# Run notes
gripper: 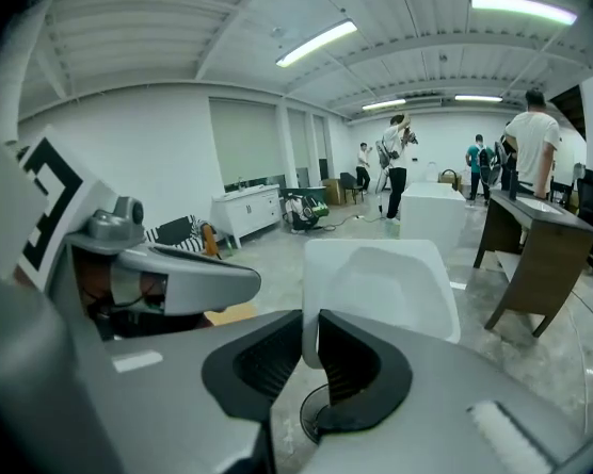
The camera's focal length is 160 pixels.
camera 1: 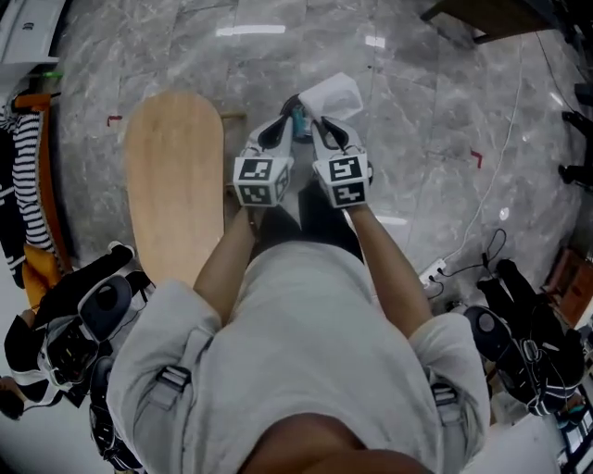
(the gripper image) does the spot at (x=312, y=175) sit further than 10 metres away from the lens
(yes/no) No
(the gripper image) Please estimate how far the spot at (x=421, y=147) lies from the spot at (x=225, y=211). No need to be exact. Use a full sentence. A straight line from the spot at (x=421, y=147) to the spot at (x=225, y=211) would be 5.0 metres long.
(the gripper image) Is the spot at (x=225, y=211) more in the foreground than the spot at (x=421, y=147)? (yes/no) Yes
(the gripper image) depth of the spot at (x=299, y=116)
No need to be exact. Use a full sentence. Seen from the camera, the spot at (x=299, y=116) lies at a depth of 3.4 metres.
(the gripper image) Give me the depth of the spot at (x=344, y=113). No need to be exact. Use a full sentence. From the lens, the spot at (x=344, y=113) is about 4.0 metres away.
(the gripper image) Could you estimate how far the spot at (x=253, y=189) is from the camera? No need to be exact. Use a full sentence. The spot at (x=253, y=189) lies at roughly 2.4 metres from the camera.
